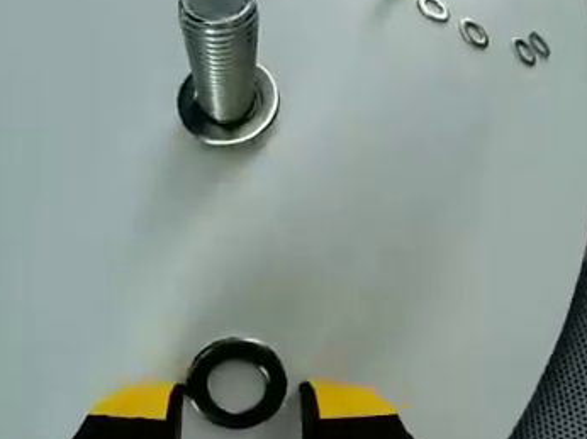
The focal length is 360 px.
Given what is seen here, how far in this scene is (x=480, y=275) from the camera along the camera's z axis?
0.469 feet

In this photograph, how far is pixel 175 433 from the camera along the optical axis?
0.079 m

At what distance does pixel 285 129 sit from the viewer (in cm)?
14.0

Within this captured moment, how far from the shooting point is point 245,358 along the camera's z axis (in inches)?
4.81

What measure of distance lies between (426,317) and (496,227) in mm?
54

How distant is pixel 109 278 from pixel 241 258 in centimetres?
5.1

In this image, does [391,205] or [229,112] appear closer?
[229,112]

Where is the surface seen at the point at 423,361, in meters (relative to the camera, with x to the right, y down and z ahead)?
(0.055, 0.057, 0.134)

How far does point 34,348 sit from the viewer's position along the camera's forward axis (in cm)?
11.1

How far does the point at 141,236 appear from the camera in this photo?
0.410 feet

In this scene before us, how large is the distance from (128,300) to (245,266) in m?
0.046

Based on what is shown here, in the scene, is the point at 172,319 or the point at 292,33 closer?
the point at 172,319

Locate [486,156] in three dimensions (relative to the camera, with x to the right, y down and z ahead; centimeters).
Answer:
(9.3, -2.9, 15.3)

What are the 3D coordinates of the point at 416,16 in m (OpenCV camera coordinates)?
(0.069, -0.106, 0.161)

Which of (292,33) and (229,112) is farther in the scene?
(292,33)

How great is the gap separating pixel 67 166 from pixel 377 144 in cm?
12.8

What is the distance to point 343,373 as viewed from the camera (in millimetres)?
128

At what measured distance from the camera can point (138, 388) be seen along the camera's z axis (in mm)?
91

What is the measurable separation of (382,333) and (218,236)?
7.4 cm

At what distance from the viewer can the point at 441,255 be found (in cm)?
14.1

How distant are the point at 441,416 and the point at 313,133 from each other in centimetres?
13.3
